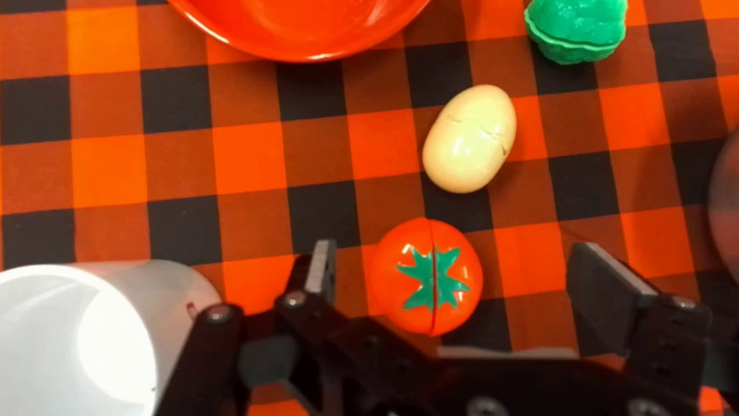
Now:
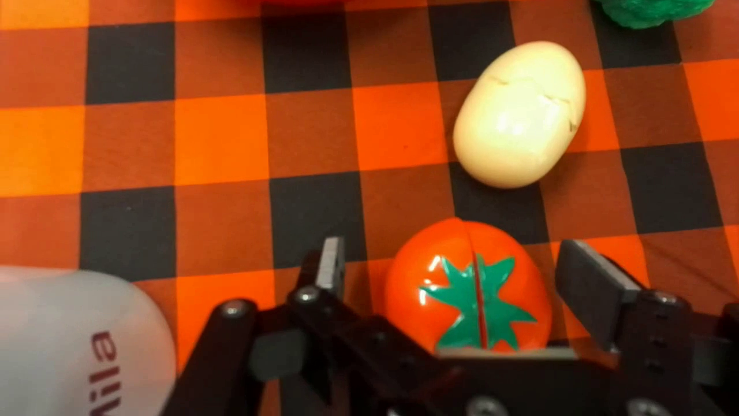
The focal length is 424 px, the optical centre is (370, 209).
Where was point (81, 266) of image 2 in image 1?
[152, 256]
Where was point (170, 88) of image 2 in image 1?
[207, 119]
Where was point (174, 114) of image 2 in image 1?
[212, 139]
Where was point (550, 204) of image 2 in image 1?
[494, 201]
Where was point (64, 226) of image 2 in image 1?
[137, 227]
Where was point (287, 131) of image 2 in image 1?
[298, 150]
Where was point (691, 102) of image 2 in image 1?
[602, 120]
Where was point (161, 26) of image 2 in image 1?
[197, 68]
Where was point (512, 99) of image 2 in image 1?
[462, 133]
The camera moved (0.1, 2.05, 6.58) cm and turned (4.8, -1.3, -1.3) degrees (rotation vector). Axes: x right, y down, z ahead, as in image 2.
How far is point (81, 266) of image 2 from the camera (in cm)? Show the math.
In image 1: (152, 256)
Lens distortion: small
Without the rotation = (152, 256) rotated by (-4.8, 1.3, 1.3) degrees = (160, 287)
Disparity in x = 160 - 81 = 79 px
Pixels from centre = 160 - 370 = -210 px
Depth = (focal length * move right - pixels from centre * move ahead) / disparity = (424 * 0.1 - (-210) * 6.58) / 79 = (42.4 - (-1381.8)) / 79 = 1424.2 / 79 = 18.0 cm
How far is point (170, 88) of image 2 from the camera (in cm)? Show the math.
In image 1: (207, 119)
Lens distortion: small
Without the rotation = (207, 119) rotated by (-4.8, 1.3, 1.3) degrees = (222, 153)
Disparity in y = 153 - 88 = 65 px
Pixels from centre = 153 - 209 = -56 px
Depth = (focal length * move down - pixels from centre * move ahead) / disparity = (424 * 2.05 - (-56) * 6.58) / 65 = (869.2 - (-368.48)) / 65 = 1237.68 / 65 = 19.0 cm
